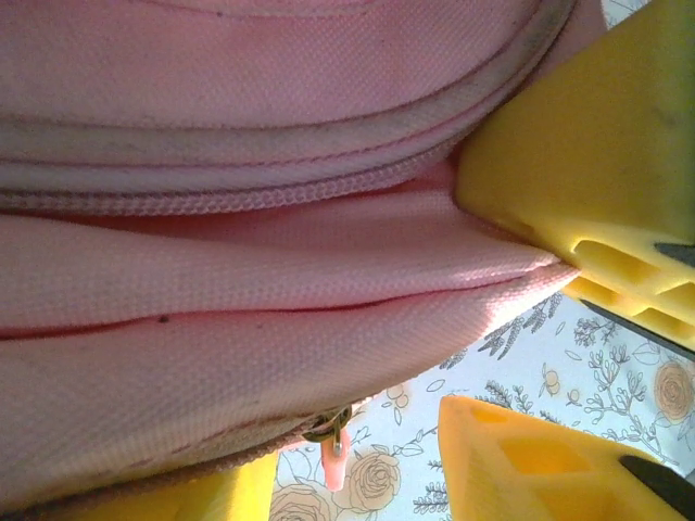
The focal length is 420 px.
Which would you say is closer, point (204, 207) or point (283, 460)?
point (204, 207)

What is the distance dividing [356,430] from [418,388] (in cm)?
3.7

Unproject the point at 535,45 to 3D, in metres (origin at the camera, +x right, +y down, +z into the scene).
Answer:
(0.032, -0.037, 0.072)

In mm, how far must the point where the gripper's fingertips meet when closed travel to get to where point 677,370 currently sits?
290

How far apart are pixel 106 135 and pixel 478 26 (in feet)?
0.189

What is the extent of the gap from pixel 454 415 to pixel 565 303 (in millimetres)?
202

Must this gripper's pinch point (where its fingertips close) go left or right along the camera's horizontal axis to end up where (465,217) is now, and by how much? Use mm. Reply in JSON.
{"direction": "right", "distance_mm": 18}

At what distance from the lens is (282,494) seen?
7.09 inches

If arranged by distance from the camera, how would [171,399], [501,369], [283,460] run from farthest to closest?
1. [501,369]
2. [283,460]
3. [171,399]

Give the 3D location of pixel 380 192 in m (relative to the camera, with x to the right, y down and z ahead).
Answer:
(0.005, -0.012, 0.073)

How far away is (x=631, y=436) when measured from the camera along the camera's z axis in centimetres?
25.9

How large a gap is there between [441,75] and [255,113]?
2.9 centimetres

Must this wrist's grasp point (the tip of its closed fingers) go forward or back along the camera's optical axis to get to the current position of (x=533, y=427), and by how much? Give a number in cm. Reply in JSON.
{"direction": "back", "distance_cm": 2.0}

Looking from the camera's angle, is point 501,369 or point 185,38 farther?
point 501,369

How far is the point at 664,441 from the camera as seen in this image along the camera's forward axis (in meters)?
0.269

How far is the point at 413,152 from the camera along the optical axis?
7.1 centimetres

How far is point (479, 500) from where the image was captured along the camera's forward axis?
6.6cm

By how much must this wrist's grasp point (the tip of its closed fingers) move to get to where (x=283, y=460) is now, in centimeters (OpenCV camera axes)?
(-3.1, 5.2, 8.8)

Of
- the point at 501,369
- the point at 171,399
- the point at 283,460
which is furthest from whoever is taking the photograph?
the point at 501,369

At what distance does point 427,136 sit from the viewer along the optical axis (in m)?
0.070

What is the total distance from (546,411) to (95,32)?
0.260 meters

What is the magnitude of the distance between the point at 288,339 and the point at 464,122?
45mm

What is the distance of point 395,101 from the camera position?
0.065 meters

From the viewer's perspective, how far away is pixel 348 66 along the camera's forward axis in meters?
0.062

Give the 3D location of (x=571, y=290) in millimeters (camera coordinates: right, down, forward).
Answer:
(41, 5, 79)

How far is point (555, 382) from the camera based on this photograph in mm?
242

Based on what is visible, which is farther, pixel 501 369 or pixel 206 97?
pixel 501 369
